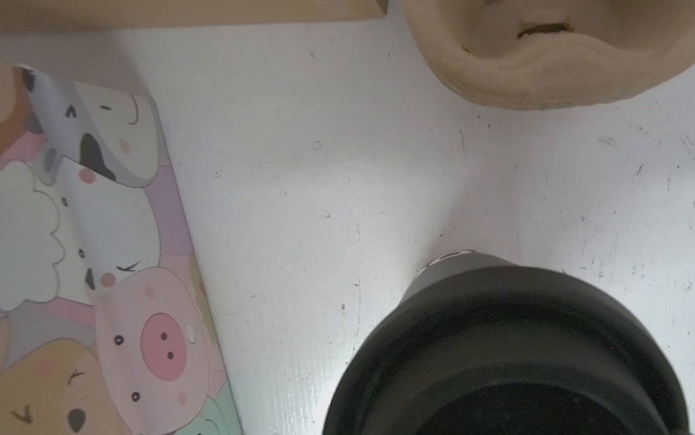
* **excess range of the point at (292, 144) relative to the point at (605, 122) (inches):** 1.8
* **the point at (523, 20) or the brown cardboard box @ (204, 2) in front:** point at (523, 20)
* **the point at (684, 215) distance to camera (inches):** 6.3
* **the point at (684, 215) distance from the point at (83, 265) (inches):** 10.0
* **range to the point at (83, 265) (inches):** 6.9
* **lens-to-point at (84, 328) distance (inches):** 6.7
